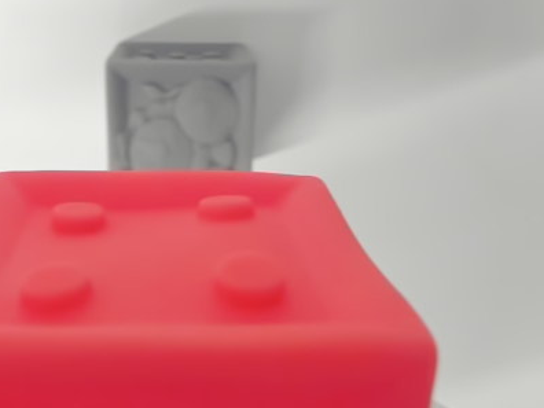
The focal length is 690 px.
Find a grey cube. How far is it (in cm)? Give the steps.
Location: (179, 96)
Edges: (109, 105), (253, 105)
Size in the image = 253 - 109 = 144 px
Real size ~ 5.1 cm
Distance = focal length * real size / size in the image = 690 * 5.1 / 144 = 24.4 cm
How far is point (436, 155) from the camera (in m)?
0.304
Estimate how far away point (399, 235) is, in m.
0.315
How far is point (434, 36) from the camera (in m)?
0.290
